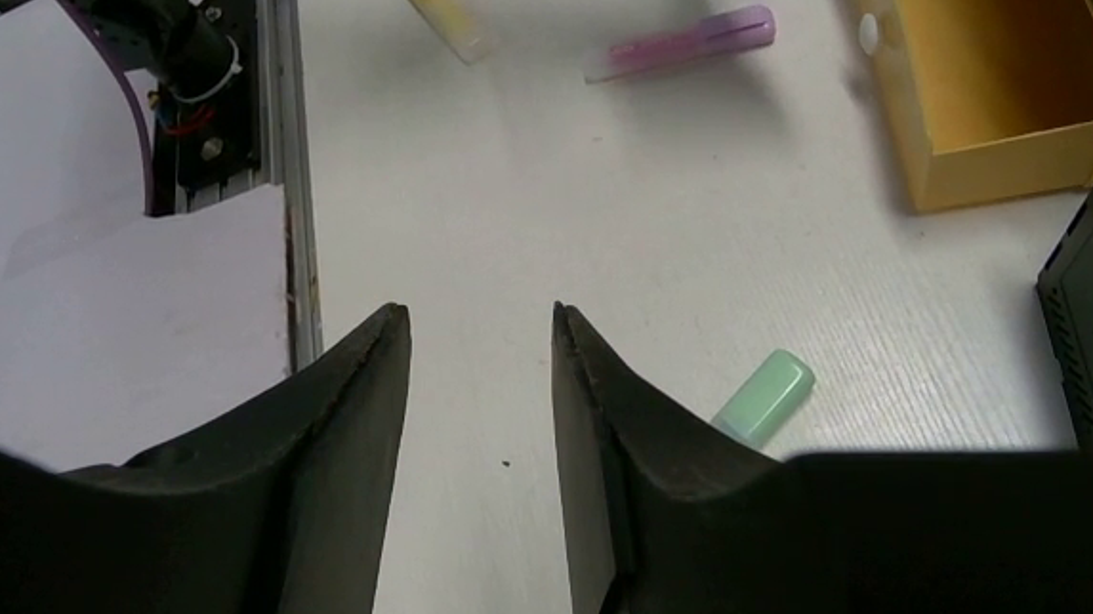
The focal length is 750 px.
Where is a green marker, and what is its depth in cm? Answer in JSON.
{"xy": [763, 397], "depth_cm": 35.4}
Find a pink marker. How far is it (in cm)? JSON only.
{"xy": [683, 48], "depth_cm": 46.2}
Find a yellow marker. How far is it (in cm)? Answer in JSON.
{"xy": [445, 10], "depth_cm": 55.4}
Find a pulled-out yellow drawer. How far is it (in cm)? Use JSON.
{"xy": [969, 20], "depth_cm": 41.4}
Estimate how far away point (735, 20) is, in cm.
45.4
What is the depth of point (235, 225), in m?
0.540
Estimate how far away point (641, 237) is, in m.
0.429
